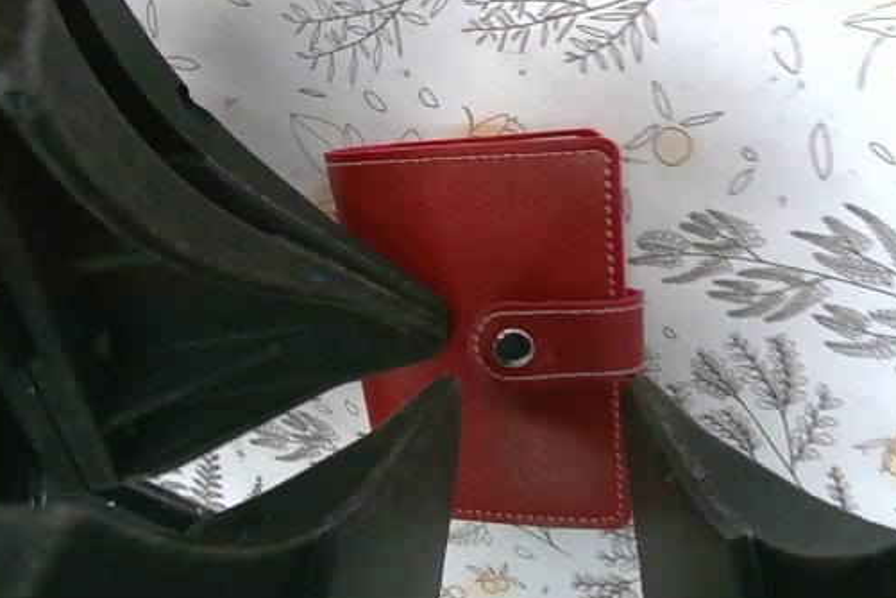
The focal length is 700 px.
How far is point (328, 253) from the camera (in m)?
0.151
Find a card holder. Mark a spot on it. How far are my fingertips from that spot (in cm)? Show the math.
Where the fingertips would meet: pixel (541, 396), depth: about 14.9 cm
Card holder: pixel (505, 222), depth: about 17.5 cm
Ahead = object depth - fingertip depth = 17.5 - 14.9 = 2.6 cm
Right of the fingertips: about -0.9 cm
Down from the fingertips: about -4.0 cm
Straight-line distance = sqrt(ahead^2 + right^2 + down^2) = sqrt(2.6^2 + (-0.9)^2 + (-4.0)^2) = 4.9 cm
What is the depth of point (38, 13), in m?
0.082
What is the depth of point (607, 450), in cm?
18.8
